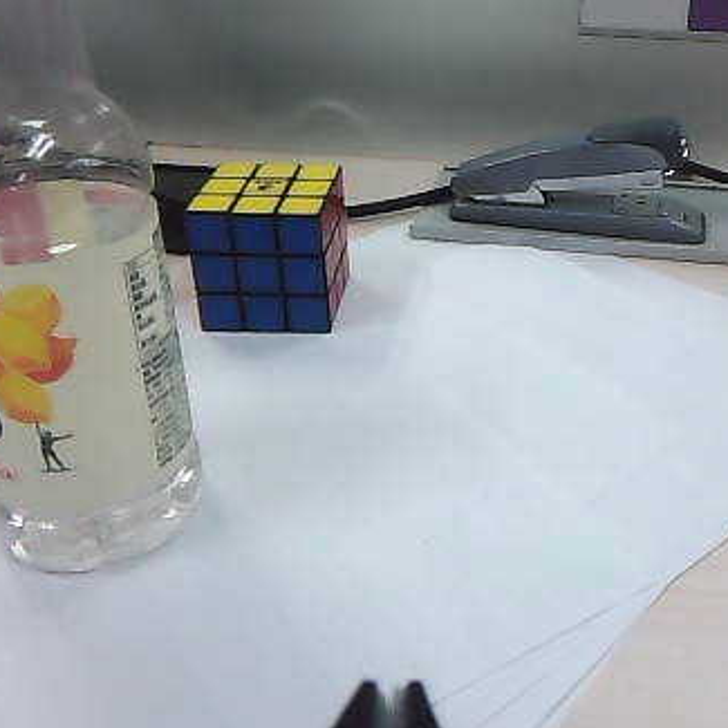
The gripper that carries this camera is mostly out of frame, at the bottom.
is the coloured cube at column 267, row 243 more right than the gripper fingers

No.

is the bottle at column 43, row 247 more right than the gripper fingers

No.

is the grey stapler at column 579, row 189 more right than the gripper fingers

Yes.

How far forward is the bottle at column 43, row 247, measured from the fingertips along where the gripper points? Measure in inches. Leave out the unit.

6.7

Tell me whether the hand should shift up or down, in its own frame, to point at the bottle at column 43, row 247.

down

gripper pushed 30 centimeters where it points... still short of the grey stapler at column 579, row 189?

Yes.

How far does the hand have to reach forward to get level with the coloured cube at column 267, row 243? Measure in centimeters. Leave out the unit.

31.0

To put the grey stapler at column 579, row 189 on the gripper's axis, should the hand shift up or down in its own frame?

down

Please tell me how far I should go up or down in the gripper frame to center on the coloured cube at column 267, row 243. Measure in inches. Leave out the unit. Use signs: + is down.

4.7

